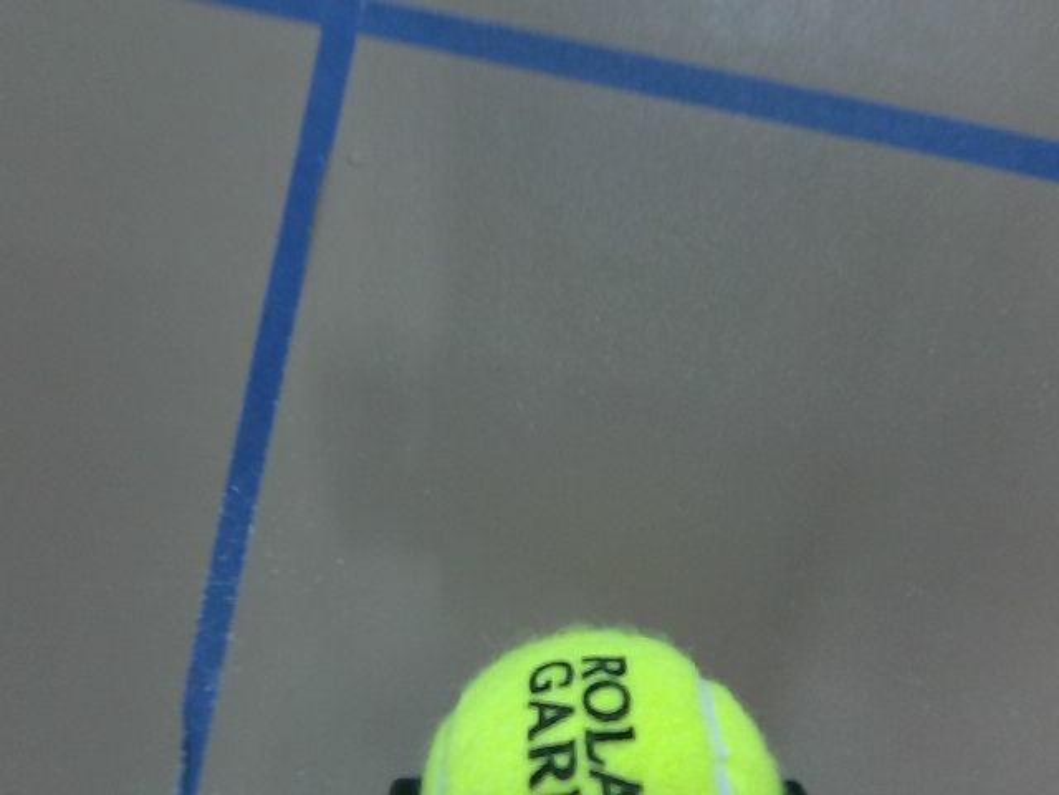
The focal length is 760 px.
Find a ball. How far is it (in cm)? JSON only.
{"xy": [589, 711], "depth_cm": 11.7}
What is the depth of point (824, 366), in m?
0.21
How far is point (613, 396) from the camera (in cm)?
21.2
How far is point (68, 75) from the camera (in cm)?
21.9
